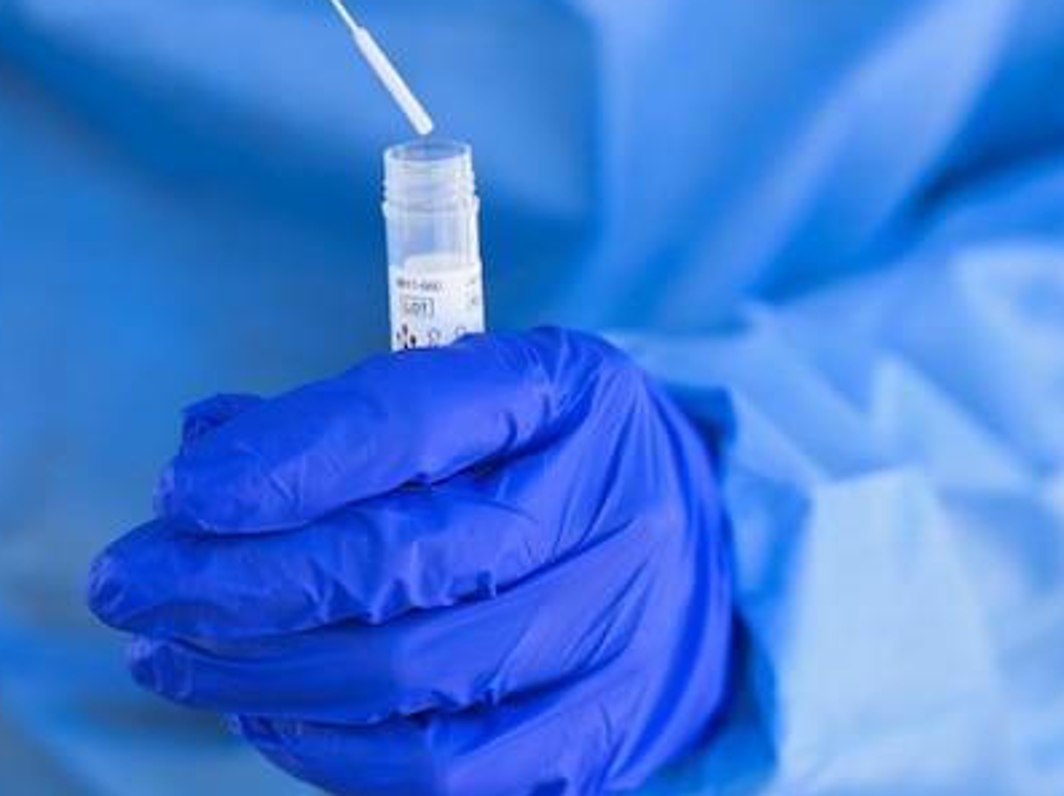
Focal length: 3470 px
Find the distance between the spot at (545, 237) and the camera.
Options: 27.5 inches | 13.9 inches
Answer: 27.5 inches
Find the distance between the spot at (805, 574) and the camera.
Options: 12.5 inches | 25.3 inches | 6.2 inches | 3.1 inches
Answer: 25.3 inches
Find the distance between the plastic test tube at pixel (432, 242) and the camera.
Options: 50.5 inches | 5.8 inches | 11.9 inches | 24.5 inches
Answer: 24.5 inches
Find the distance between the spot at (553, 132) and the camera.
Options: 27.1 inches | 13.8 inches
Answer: 27.1 inches
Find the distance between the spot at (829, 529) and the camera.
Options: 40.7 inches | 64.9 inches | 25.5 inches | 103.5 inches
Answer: 25.5 inches
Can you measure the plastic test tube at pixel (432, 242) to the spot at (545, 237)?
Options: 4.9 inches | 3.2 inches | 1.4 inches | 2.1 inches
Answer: 3.2 inches
